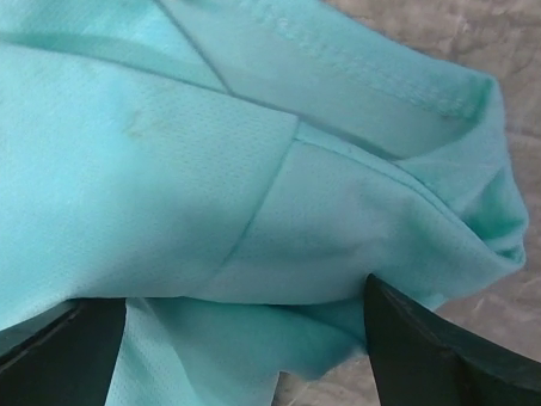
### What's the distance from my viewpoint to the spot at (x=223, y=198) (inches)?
5.0

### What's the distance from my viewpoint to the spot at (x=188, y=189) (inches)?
4.9

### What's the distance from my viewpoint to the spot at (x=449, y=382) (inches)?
3.1

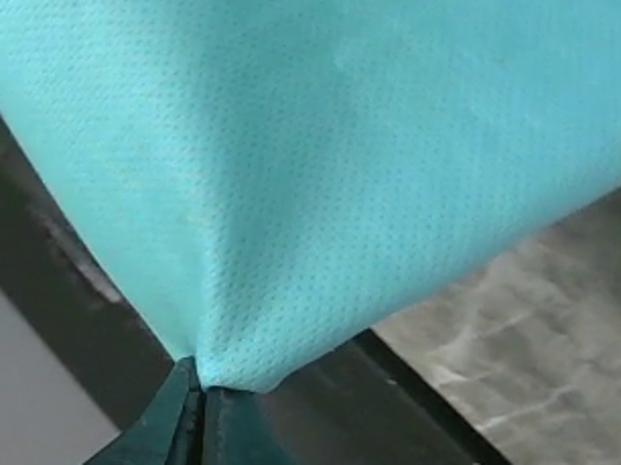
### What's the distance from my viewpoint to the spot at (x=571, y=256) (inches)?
8.6

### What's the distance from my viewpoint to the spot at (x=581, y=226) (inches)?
8.5

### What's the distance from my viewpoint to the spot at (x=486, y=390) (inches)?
9.4

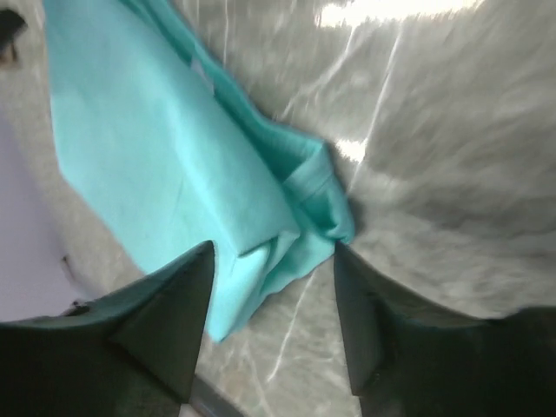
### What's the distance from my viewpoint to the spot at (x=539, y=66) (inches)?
4.2

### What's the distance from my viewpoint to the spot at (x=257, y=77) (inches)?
7.3

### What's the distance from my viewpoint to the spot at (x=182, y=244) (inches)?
10.1

